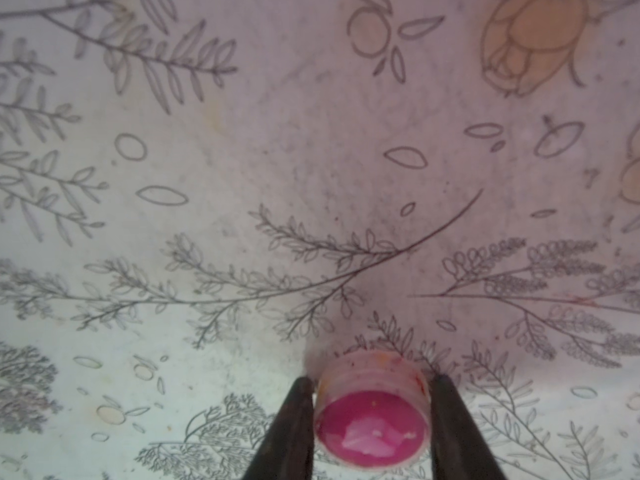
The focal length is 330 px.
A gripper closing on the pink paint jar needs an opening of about 3 cm.
